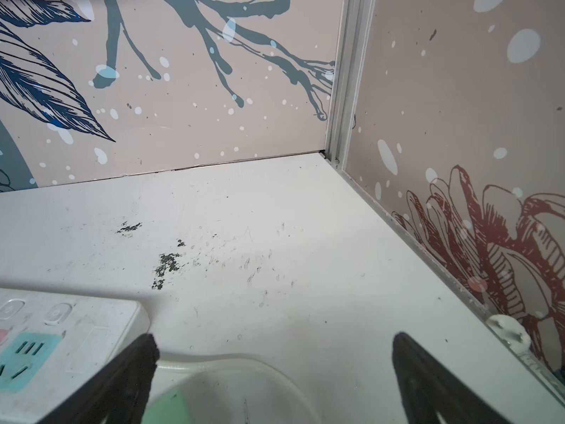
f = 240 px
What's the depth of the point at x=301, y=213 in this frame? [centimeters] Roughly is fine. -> 34 centimeters
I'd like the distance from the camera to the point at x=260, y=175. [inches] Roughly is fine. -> 16 inches
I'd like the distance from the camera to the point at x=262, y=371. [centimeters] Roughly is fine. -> 19 centimeters
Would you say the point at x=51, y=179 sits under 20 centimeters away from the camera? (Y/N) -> N
